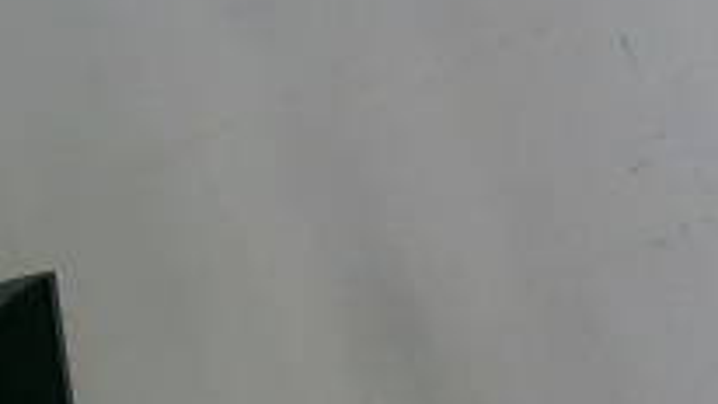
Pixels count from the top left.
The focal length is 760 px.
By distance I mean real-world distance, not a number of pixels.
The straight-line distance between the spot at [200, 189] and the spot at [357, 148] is 56mm.
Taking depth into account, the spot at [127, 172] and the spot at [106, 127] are 18mm apart.
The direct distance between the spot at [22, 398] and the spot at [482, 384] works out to 188mm.
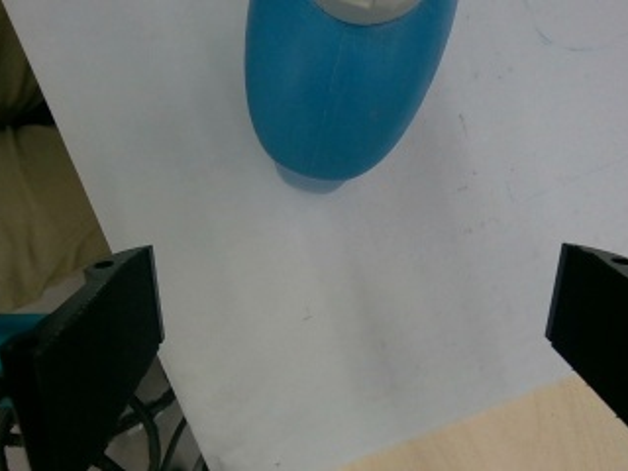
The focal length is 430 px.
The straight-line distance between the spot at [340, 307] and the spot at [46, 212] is 292mm.
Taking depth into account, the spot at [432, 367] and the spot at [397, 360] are 24mm apart.
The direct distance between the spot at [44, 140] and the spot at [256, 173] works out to 264mm.
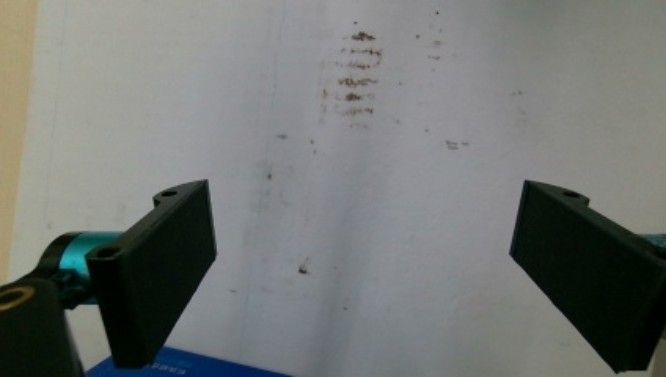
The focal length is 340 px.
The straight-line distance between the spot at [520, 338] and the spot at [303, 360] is 159mm.
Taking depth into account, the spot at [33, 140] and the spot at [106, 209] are 84mm apart.
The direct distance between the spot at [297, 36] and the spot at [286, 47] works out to 12mm.
